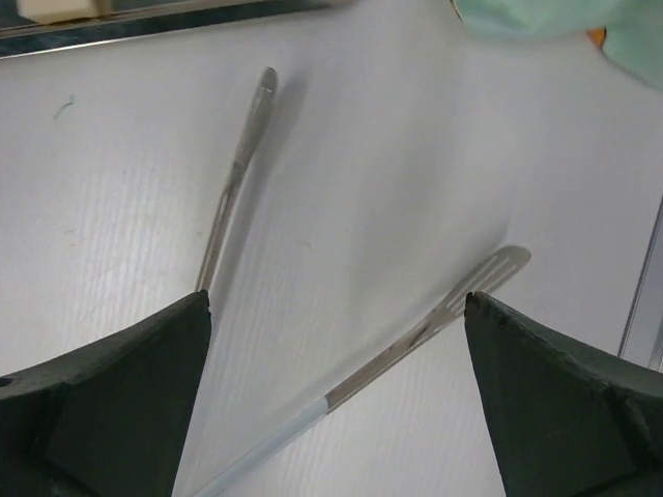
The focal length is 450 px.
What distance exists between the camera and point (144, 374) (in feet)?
0.327

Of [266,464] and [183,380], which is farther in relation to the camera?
[266,464]

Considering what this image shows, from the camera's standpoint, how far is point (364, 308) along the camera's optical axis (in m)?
0.274

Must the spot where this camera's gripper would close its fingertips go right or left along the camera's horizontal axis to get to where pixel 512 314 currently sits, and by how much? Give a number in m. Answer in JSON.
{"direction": "right", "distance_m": 0.047}

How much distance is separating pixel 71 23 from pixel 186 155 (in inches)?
3.70

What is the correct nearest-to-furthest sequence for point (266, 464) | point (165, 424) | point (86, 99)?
point (165, 424) → point (86, 99) → point (266, 464)

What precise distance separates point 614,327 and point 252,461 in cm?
24.5

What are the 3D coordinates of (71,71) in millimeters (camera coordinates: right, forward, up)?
(-149, 259, 102)

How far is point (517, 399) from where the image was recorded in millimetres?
105

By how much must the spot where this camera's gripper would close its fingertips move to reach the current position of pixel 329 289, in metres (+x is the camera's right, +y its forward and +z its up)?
(-0.002, 0.123, -0.008)

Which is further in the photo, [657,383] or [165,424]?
[165,424]

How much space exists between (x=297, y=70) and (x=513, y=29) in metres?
0.118

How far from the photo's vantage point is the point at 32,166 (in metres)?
0.263

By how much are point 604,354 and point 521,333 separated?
0.057 feet

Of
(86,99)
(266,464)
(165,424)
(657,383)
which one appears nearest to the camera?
(657,383)

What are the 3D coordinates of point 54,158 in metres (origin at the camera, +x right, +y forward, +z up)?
(-0.162, 0.263, 0.052)

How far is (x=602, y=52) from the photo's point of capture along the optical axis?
26.3 cm

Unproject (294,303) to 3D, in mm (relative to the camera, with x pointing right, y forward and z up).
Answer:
(-22, 273, -34)

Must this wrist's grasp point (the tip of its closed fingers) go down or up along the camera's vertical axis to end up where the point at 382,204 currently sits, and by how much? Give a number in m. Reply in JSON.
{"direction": "up", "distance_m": 0.044}

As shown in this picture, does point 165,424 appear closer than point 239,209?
Yes

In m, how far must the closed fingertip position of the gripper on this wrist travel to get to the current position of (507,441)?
0.065

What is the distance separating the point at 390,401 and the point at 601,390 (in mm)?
221

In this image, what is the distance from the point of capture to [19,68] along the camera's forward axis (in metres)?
0.258

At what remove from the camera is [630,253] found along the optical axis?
275mm

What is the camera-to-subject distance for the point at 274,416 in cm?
27.9

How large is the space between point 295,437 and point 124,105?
22.5 centimetres

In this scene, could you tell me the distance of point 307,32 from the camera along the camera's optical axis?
259 millimetres
